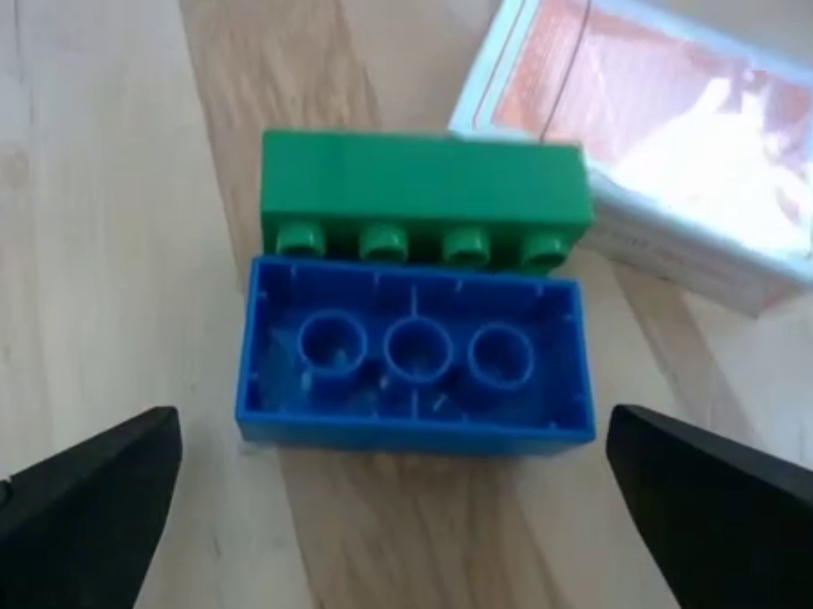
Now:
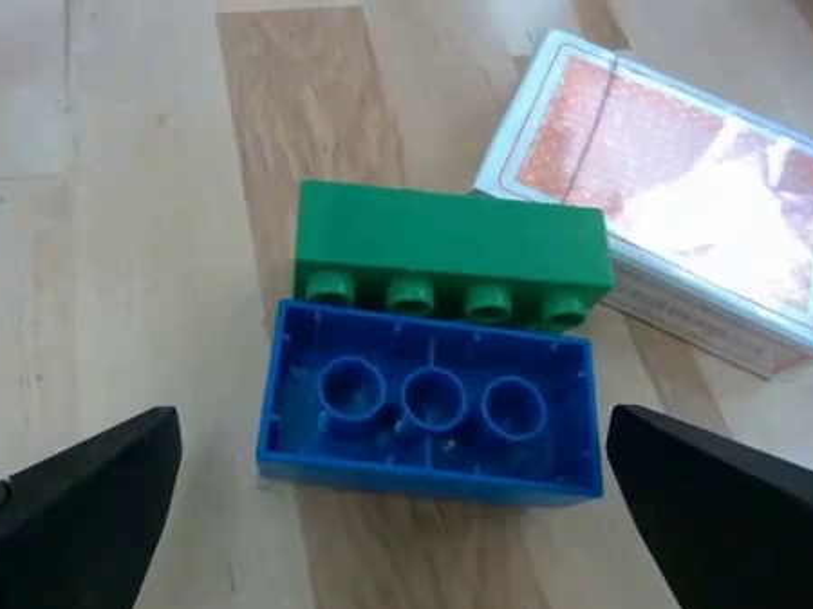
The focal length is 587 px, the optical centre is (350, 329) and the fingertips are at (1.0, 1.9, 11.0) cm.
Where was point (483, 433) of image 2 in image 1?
[471, 382]
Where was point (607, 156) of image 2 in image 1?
[586, 93]
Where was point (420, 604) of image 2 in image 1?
[410, 561]
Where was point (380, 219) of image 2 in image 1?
[348, 165]
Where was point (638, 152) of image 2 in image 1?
[618, 88]
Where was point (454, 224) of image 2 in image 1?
[427, 168]
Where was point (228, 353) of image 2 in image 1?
[201, 316]
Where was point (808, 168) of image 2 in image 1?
[794, 96]
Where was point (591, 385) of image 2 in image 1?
[580, 329]
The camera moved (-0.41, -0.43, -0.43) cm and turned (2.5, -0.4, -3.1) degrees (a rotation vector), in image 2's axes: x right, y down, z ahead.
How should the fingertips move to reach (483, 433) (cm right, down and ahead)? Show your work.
Same point in image 1: (471, 382)
Lens distortion: small
With the camera's turn undone = (471, 382) rotated by (-2.5, 0.4, 3.1) degrees = (472, 415)
Parallax in y = 415 - 433 = -18 px
Pixels from centre = 415 - 329 = 86 px
Depth = (focal length · move down - pixels from centre · move ahead) / parallax = (587 · (-0.43) - 86 · (-0.43)) / (-18) = (-252.41 - (-36.98)) / (-18) = -215.43 / (-18) = 12.0 cm
Right of the camera = (x - centre x) · depth / focal length = (483 - 350) · 12.0 / 587 = 2.7 cm
Down from the camera = (y - centre y) · depth / focal length = (433 - 329) · 12.0 / 587 = 2.1 cm
From the fingertips = (right, down, depth) - fingertips = (2.7, 2.1, 12.0) - (1.0, 1.9, 11.0) = (1.7, 0.2, 1.0) cm
If I closed now, would that point be between the fingertips? maybe
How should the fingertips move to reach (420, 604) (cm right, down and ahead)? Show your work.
Same point in image 1: (410, 561)
Lens distortion: small
With the camera's turn undone = (410, 561) rotated by (-2.5, 0.4, 3.1) degrees = (402, 594)
Parallax in x = 402 - 420 = -18 px
Pixels from centre = 402 - 350 = 52 px
Depth = (focal length · move right - pixels from centre · move ahead) / parallax = (587 · (-0.41) - 52 · (-0.43)) / (-18) = (-240.67 - (-22.36)) / (-18) = -218.31 / (-18) = 12.1 cm
Right of the camera = (x - centre x) · depth / focal length = (420 - 350) · 12.1 / 587 = 1.4 cm
Down from the camera = (y - centre y) · depth / focal length = (604 - 329) · 12.1 / 587 = 5.7 cm
From the fingertips = (right, down, depth) - fingertips = (1.4, 5.7, 12.1) - (1.0, 1.9, 11.0) = (0.4, 3.8, 1.1) cm
If I closed now, would that point be between the fingertips? no
